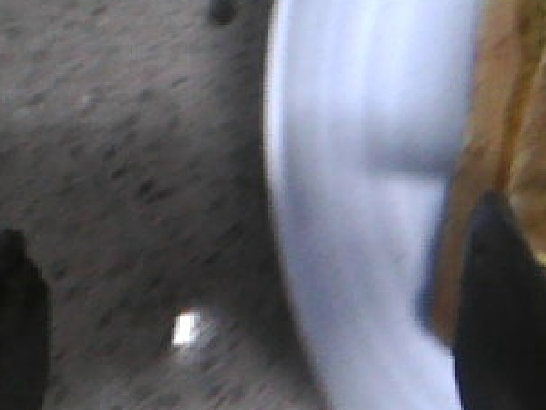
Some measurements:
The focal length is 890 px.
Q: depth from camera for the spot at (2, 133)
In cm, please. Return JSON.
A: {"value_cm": 17.5}
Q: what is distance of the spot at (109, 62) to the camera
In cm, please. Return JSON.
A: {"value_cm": 18.1}
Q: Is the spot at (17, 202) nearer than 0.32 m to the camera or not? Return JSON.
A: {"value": true}
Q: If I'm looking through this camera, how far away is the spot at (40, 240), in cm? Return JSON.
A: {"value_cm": 17.9}
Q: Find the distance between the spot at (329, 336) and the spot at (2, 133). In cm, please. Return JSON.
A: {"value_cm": 7.5}
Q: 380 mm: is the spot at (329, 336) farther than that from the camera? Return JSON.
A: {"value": false}
